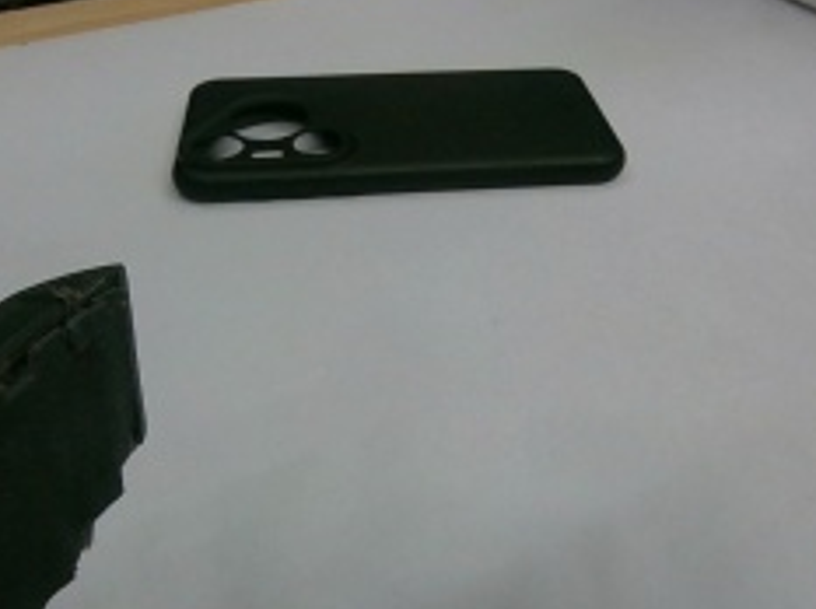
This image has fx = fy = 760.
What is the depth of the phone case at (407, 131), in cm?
28.9
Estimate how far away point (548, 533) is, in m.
0.175
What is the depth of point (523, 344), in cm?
22.0
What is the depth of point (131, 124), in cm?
30.6
